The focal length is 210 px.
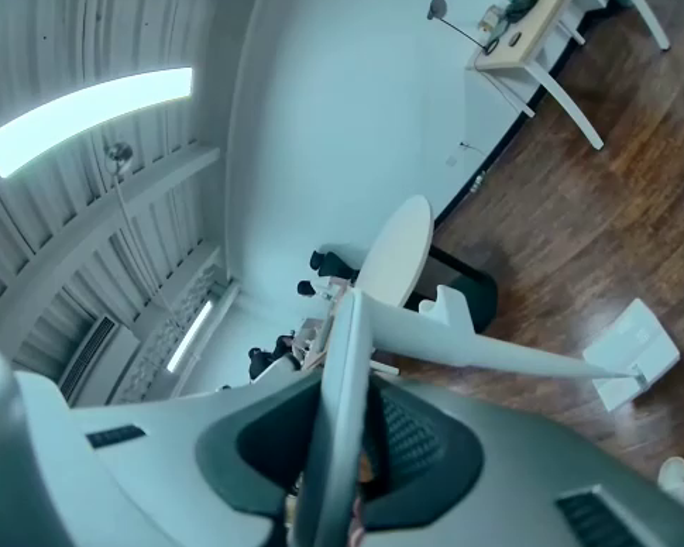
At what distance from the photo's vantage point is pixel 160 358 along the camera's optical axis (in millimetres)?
3043

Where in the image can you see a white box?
[635,354]

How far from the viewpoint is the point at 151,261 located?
2.095 meters

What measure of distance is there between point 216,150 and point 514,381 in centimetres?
326.2

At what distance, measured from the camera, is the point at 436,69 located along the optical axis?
123.4 centimetres

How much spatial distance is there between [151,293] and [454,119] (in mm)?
4021

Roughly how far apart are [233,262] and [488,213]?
12.860 ft

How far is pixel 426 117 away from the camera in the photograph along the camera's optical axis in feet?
5.092

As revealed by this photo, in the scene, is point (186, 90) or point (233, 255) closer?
point (186, 90)

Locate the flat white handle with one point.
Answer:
(340, 410)

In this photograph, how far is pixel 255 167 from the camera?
2.236 m

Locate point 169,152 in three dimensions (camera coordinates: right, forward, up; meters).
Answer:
(-1.807, 1.652, 1.230)

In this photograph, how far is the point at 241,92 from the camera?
63.64 inches

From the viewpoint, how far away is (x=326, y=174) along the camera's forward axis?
2162mm

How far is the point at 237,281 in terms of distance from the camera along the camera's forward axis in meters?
4.092

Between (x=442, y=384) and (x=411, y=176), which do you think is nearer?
(x=442, y=384)

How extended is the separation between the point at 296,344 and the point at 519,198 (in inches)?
108.52

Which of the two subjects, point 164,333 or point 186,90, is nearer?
point 186,90

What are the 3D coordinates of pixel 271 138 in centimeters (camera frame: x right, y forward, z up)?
(-76.0, 195.9, 143.4)
